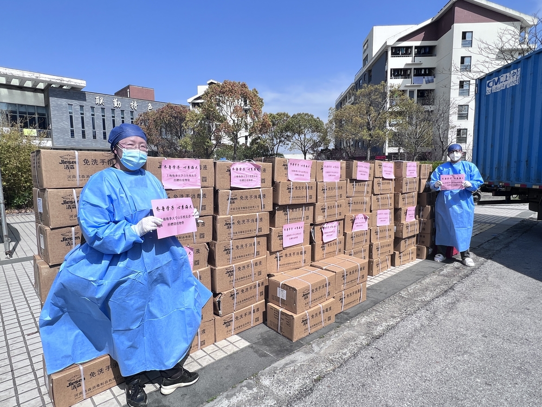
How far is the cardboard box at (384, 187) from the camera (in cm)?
534.2
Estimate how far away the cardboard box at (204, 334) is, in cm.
312.3
